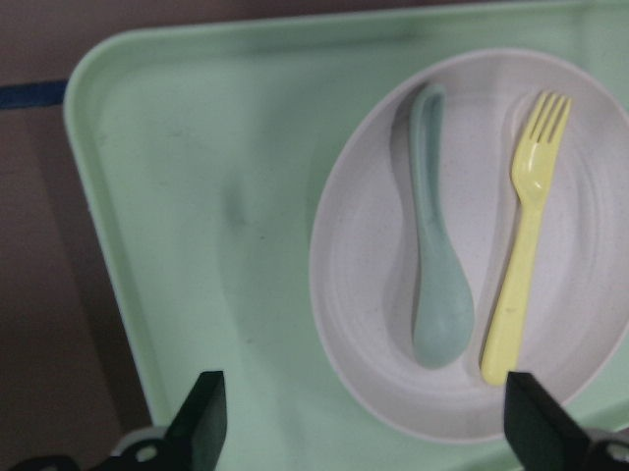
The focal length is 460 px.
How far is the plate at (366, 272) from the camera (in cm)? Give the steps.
Actual size ≈ 22.3 cm
Edges: (469, 53), (469, 441)
Apparent size = 441 − 53 = 388 px
Distance = focal length × actual size / apparent size = 460 × 22.3 / 388 = 26.4 cm
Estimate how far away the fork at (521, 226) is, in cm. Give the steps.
Actual size ≈ 17.4 cm
Edges: (489, 384), (550, 93)
Apparent size = √((550 − 489)² + (384 − 93)²) = 297 px
Distance = focal length × actual size / apparent size = 460 × 17.4 / 297 = 26.9 cm
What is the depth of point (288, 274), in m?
0.247
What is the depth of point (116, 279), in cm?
21.9
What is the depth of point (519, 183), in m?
0.263
